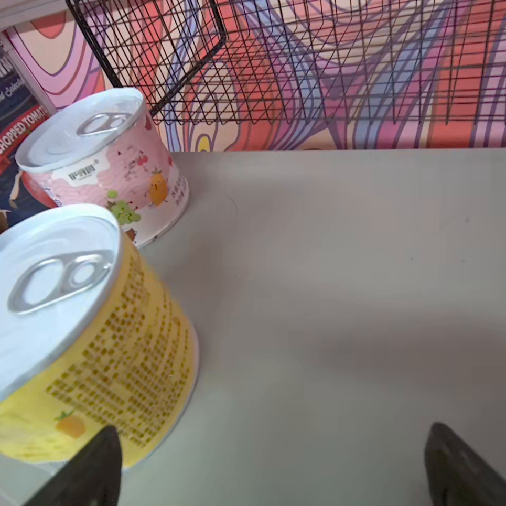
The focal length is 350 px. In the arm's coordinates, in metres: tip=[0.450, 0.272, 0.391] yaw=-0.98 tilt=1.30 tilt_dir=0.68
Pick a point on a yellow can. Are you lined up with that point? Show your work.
Yellow can: pixel (45, 344)
Spot straight below the gripper: (287, 476)
Gap right in the picture ≈ -0.050 m
Gap up in the picture ≈ 0.018 m
Picture right, in the arm's axes = (cos(yaw), sin(yaw)) = (cos(-0.98), sin(-0.98)) = (0.557, -0.830)
Picture up, in the arm's axes = (-sin(yaw), cos(yaw)) = (0.830, 0.557)
Move = gap right × picture right + gap up × picture up = -0.050 × (0.557, -0.830) + 0.018 × (0.830, 0.557) = (-0.013, 0.052) m
New position = tip + move = (0.450, 0.272) + (-0.013, 0.052) = (0.437, 0.324) m
Distance to move = √((-0.013)² + 0.052²) = 0.054 m
Lined up (within 0.02 m)? 0.054 ≥ 0.02, so no
